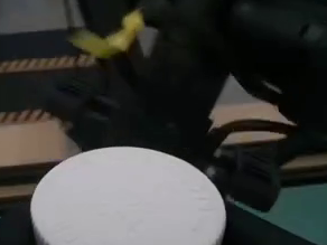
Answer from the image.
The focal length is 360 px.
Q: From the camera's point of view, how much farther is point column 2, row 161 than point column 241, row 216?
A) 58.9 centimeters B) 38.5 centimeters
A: B
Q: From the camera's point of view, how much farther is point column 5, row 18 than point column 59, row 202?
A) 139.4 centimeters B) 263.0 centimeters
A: B
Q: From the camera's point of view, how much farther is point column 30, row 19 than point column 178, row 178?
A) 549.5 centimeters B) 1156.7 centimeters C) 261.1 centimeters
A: C
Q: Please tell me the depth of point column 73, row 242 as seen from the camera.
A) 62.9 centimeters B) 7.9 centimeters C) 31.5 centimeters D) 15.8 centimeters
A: B
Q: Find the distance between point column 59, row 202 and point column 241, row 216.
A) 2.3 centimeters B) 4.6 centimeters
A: B
